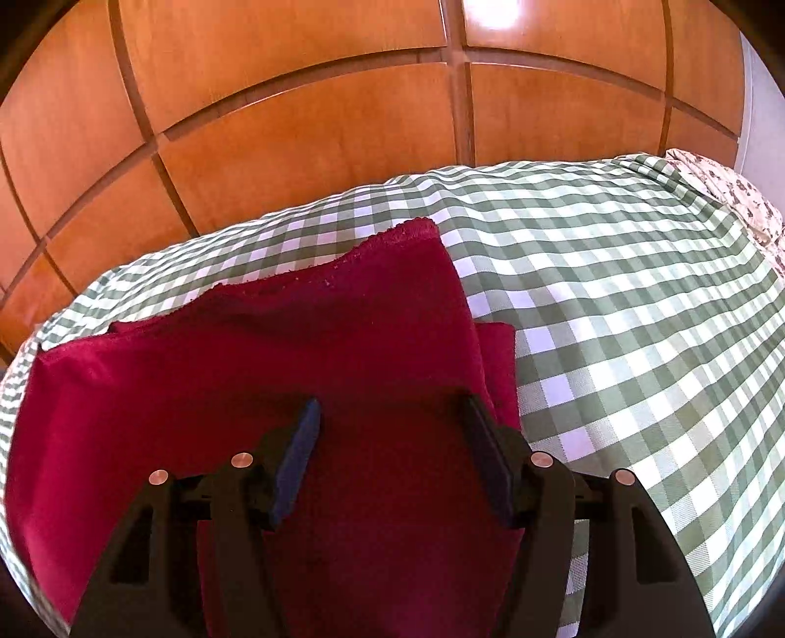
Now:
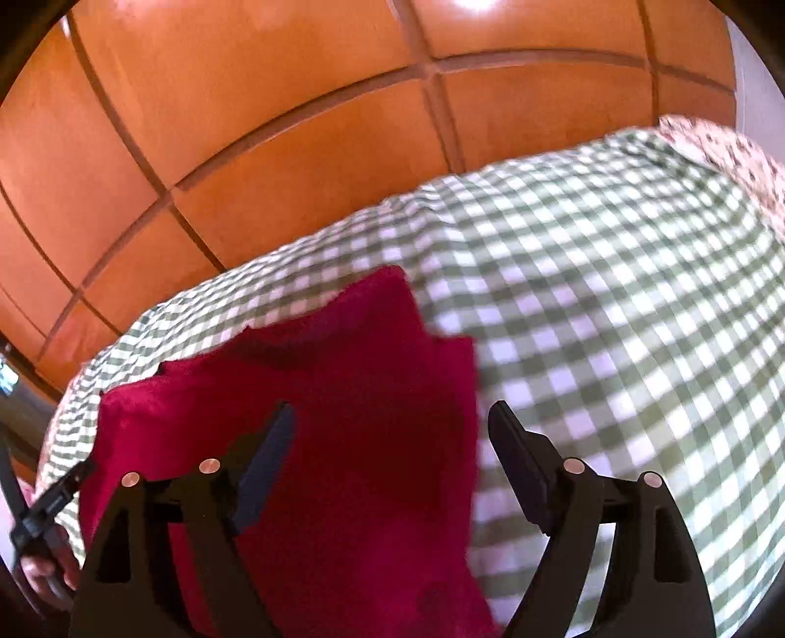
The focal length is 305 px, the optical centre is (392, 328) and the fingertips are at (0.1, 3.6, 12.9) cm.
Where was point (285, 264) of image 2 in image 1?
[272, 226]
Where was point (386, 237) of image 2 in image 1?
[396, 207]
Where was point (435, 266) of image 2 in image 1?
[456, 239]
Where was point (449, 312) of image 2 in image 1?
[475, 289]
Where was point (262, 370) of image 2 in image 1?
[234, 336]
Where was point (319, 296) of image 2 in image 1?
[312, 259]
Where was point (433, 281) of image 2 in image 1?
[456, 254]
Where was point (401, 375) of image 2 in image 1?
[427, 352]
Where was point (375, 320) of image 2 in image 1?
[392, 284]
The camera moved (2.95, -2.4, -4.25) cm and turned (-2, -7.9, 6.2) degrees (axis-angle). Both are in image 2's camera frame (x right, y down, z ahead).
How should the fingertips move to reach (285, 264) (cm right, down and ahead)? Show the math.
Same point in image 1: (272, 226)
Lens distortion: too large to triangulate
Depth: about 31.6 cm
Right of the camera: about -11.8 cm
Down from the camera: about -7.1 cm
Offset = (right, down, depth) - fingertips = (-11.8, -7.1, 31.6) - (0.1, 3.6, 12.9) = (-11.9, -10.7, 18.7) cm
Between the fingers? no
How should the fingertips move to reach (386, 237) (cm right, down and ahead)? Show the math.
Same point in image 1: (396, 207)
Lens distortion: small
Without the rotation = (396, 207) rotated by (2, 7.9, -6.2) degrees = (425, 191)
Parallax in y = 191 - 237 = -46 px
Pixels from centre = 191 - 328 = -137 px
Depth = (focal length * move down - pixels from centre * move ahead) / parallax = (305 * (-2.4) - (-137) * (-4.25)) / (-46) = (-732 - 582.25) / (-46) = -1314.25 / (-46) = 28.6 cm
Right of the camera: about -0.6 cm
Down from the camera: about -8.8 cm
Offset = (right, down, depth) - fingertips = (-0.6, -8.8, 28.6) - (0.1, 3.6, 12.9) = (-0.7, -12.4, 15.7) cm
Between the fingers? no
